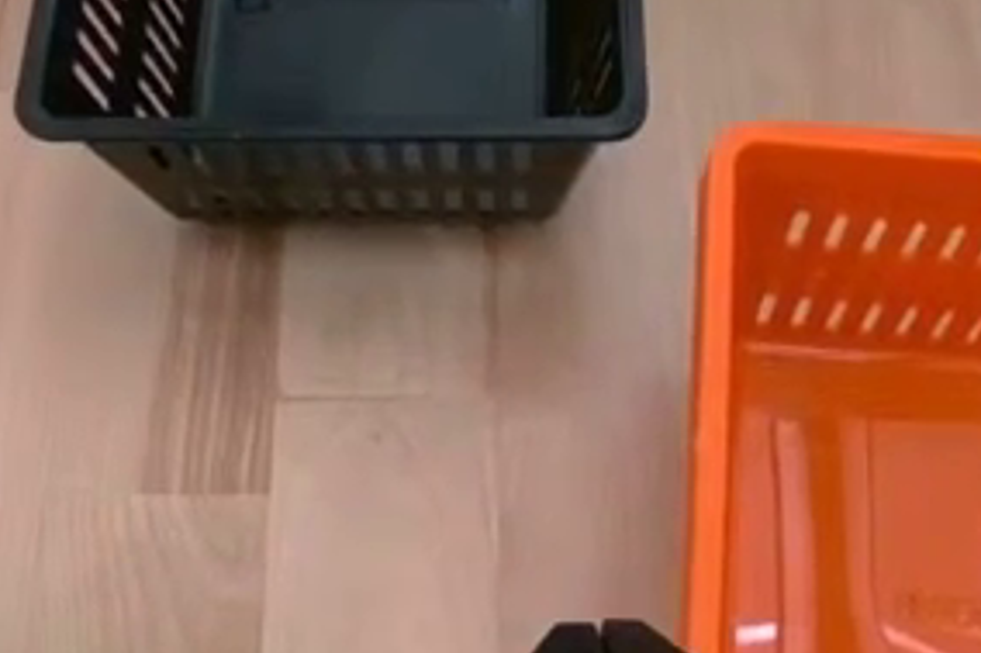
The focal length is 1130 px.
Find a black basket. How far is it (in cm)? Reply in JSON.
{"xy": [336, 32], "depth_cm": 26.1}
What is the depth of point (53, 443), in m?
0.232
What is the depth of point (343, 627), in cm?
21.9
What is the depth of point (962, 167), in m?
0.181
